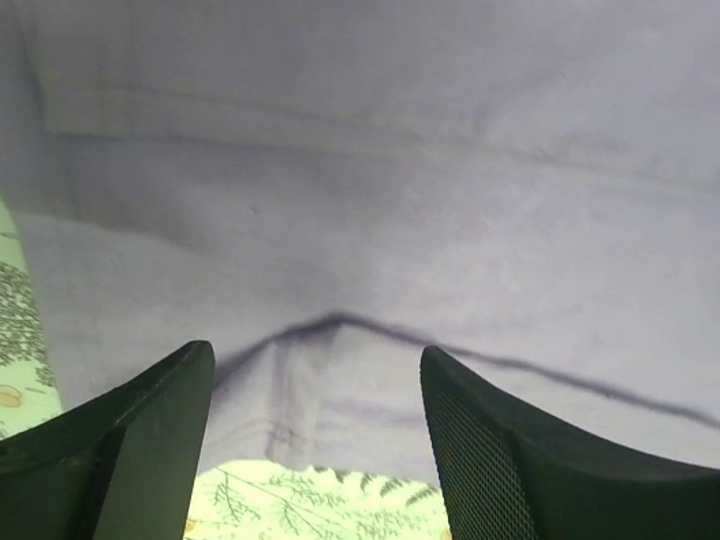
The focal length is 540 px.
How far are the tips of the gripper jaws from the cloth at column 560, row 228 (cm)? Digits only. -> 8.5
